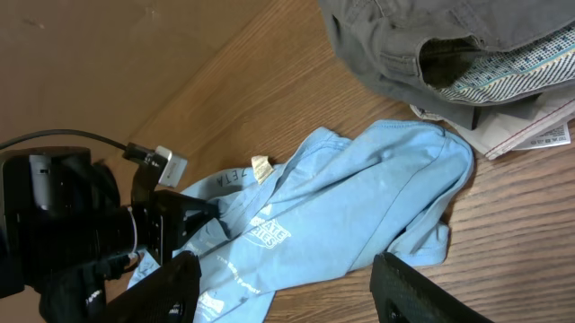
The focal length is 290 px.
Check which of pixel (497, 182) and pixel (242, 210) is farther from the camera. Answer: Pixel (242, 210).
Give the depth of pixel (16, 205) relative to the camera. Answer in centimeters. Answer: Approximately 25.3 centimetres.
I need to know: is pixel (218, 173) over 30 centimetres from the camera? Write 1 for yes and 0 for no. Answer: 1
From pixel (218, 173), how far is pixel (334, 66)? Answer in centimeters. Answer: Approximately 22.5 centimetres.
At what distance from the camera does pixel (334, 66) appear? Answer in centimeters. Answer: Approximately 36.7 centimetres.
